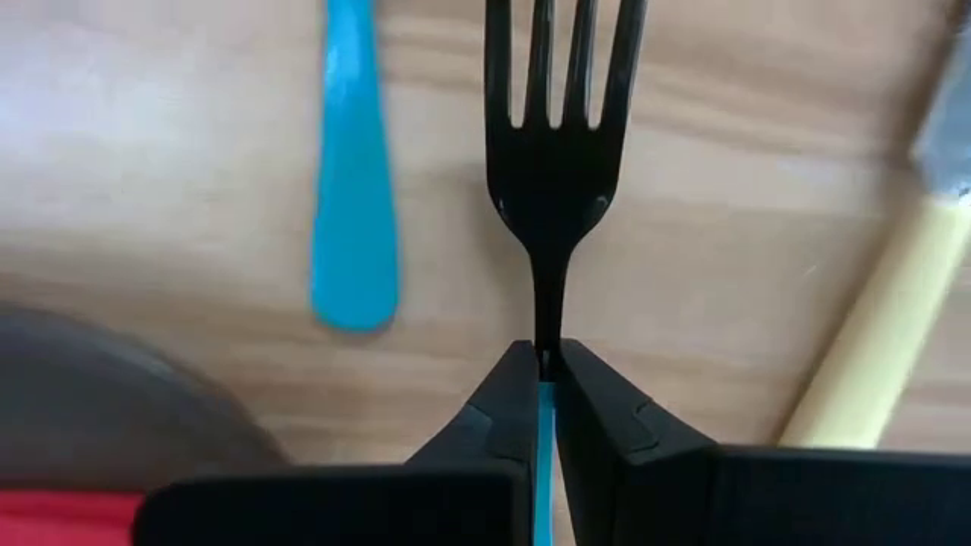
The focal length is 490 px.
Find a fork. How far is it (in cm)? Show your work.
Position in the image: (551, 166)
Endpoints: (489, 187), (615, 191)
Span in the image = √((615 − 489)² + (191 − 187)²) = 126 px
True span ≈ 2.4 cm
Depth = focal length × true span / span in the image = 490 × 2.4 / 126 = 9.3 cm
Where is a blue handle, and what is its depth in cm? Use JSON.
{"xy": [355, 237], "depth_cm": 11.1}
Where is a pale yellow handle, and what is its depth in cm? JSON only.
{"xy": [844, 410], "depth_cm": 11.9}
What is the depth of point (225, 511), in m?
0.04
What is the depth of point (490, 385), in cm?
8.0
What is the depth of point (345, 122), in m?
0.10
